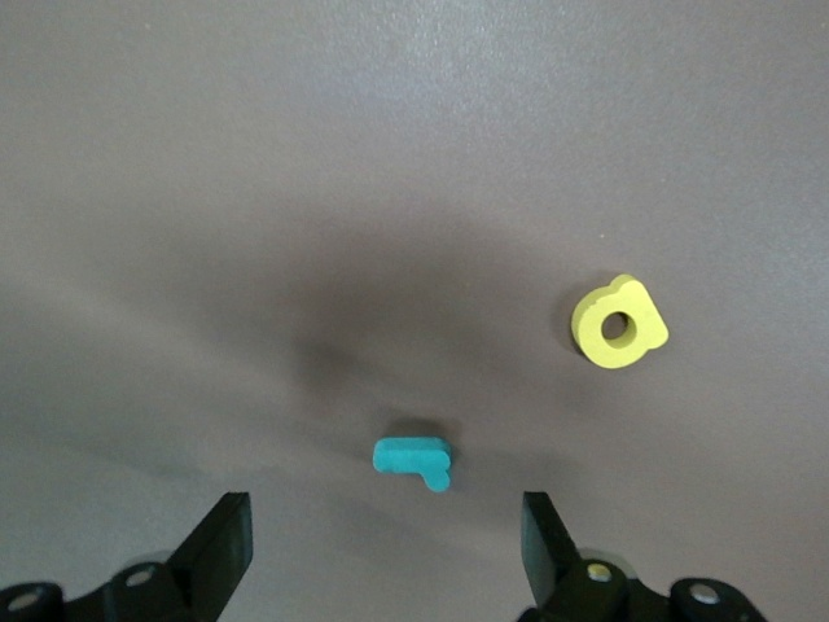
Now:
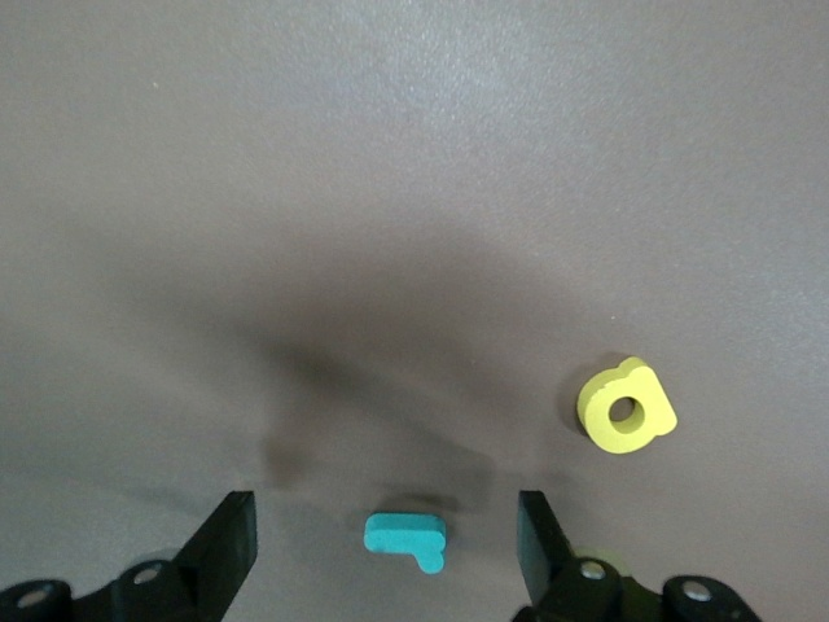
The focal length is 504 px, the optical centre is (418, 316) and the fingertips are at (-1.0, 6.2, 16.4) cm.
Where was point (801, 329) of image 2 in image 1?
[790, 240]
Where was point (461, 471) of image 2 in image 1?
[463, 394]
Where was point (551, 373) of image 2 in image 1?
[544, 295]
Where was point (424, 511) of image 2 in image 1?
[429, 434]
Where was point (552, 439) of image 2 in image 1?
[547, 364]
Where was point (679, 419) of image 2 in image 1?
[671, 332]
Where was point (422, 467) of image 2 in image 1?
[425, 391]
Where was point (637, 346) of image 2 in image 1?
[628, 263]
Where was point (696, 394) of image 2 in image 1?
[687, 307]
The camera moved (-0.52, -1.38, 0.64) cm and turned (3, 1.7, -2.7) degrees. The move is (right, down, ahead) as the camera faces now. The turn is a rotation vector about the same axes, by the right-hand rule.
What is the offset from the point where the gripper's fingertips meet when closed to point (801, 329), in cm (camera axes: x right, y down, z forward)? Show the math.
Same point in image 1: (790, 240)
Lens distortion: small
With the camera's turn undone = (790, 240) rotated by (-3, -1.7, 2.7) degrees = (768, 285)
Parallax in y = 285 - 329 = -44 px
Pixels from centre = 285 - 316 = -31 px
Depth = (focal length * move down - pixels from centre * move ahead) / parallax = (504 * (-1.38) - (-31) * 0.64) / (-44) = (-695.52 - (-19.84)) / (-44) = -675.68 / (-44) = 15.4 cm
Right of the camera = (x - centre x) * depth / focal length = (801 - 418) * 15.4 / 504 = 11.7 cm
Down from the camera = (y - centre y) * depth / focal length = (329 - 316) * 15.4 / 504 = 0.4 cm
Offset = (right, down, depth) - fingertips = (11.7, 0.4, 15.4) - (-1.0, 6.2, 16.4) = (12.7, -5.8, -1.0) cm
Is that point where the fingertips would close? no
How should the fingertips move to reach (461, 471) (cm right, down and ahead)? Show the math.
Same point in image 1: (463, 394)
Lens distortion: small
With the camera's turn undone = (463, 394) rotated by (-3, -1.7, 2.7) degrees = (444, 423)
Parallax in y = 423 - 471 = -48 px
Pixels from centre = 423 - 316 = 107 px
Depth = (focal length * move down - pixels from centre * move ahead) / parallax = (504 * (-1.38) - 107 * 0.64) / (-48) = (-695.52 - 68.48) / (-48) = -764 / (-48) = 15.9 cm
Right of the camera = (x - centre x) * depth / focal length = (461 - 418) * 15.9 / 504 = 1.4 cm
Down from the camera = (y - centre y) * depth / focal length = (471 - 316) * 15.9 / 504 = 4.9 cm
Offset = (right, down, depth) - fingertips = (1.4, 4.9, 15.9) - (-1.0, 6.2, 16.4) = (2.4, -1.3, -0.5) cm
Is that point where the fingertips would close? maybe
